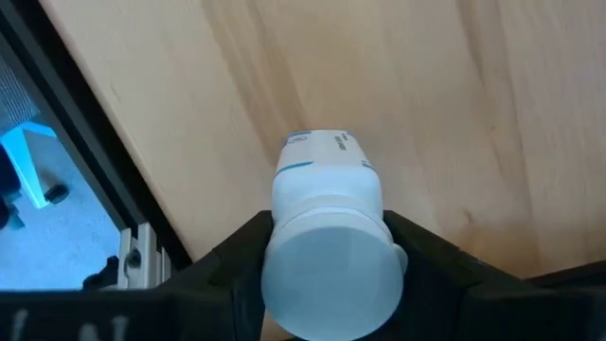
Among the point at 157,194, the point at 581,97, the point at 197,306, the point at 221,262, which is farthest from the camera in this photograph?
the point at 157,194

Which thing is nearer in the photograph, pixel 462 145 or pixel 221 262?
pixel 221 262

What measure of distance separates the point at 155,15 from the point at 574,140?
0.695 ft

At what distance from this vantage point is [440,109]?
15.1 cm

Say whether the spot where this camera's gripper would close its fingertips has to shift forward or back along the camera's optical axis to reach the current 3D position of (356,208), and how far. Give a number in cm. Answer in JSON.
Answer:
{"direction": "back", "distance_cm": 2.5}

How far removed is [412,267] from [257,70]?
0.373 feet

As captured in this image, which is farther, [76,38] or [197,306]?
[76,38]

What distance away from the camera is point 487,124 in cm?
15.2

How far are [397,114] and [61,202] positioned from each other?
1.287 meters

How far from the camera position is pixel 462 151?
0.158 m

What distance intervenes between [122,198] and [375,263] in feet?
0.491

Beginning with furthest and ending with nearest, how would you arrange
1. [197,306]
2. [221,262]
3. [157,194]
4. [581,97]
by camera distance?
[157,194]
[581,97]
[221,262]
[197,306]

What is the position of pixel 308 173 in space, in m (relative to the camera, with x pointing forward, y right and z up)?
(0.098, 0.002, -0.001)

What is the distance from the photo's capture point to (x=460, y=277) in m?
0.064

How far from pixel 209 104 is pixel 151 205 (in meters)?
0.069

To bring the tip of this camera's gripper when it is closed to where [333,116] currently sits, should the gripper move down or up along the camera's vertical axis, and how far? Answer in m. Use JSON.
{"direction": "up", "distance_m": 0.045}

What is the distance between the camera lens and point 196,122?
0.540 feet

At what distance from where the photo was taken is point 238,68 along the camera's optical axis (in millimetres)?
153

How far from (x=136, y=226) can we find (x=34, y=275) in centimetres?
144.5

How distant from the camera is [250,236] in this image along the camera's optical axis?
8.1 cm

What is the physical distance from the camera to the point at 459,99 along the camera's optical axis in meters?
0.149

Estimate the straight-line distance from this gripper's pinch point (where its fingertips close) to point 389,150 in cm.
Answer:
6.9

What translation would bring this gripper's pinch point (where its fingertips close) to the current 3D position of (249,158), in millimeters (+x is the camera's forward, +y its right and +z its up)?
(60, -39, 25)

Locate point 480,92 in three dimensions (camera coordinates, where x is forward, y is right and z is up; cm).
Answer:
(14.7, 8.5, 3.7)

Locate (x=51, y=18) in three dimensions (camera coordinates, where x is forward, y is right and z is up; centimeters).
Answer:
(15.0, -12.2, 7.4)

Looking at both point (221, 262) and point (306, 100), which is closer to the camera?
point (221, 262)

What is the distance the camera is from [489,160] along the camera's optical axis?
158 mm
